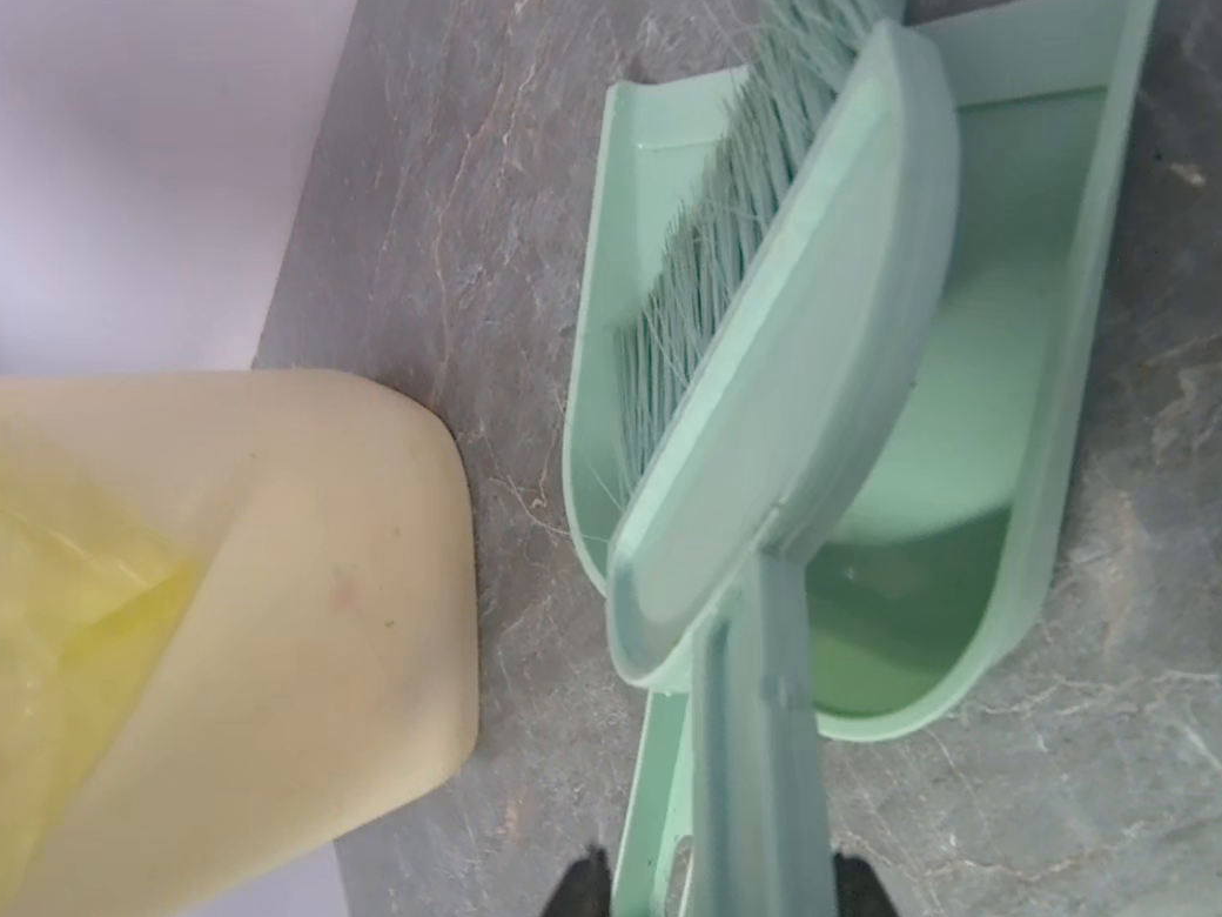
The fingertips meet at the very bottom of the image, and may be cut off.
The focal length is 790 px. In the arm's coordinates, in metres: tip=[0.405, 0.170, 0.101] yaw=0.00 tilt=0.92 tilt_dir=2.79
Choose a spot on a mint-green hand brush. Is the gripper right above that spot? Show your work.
Mint-green hand brush: at (786, 268)
Where the gripper would land: (1066, 681)
Offset right in the image: about -0.037 m
Offset up in the image: about 0.071 m
Image right, in the arm's axes = (cos(yaw), sin(yaw)) = (cos(0.00), sin(0.00)) = (1.000, 0.000)
Image up, in the arm's axes = (-sin(yaw), cos(yaw)) = (0.000, 1.000)
Move = offset right * image right + offset up * image up = -0.037 * (1.000, 0.000) + 0.071 * (0.000, 1.000) = (-0.037, 0.071) m
New position = tip + move = (0.405, 0.170) + (-0.037, 0.071) = (0.368, 0.241) m
Distance to move = sqrt((-0.037)^2 + 0.071^2) = 0.080 m
Lined up (within 0.02 m)? 0.080 >= 0.02, so no
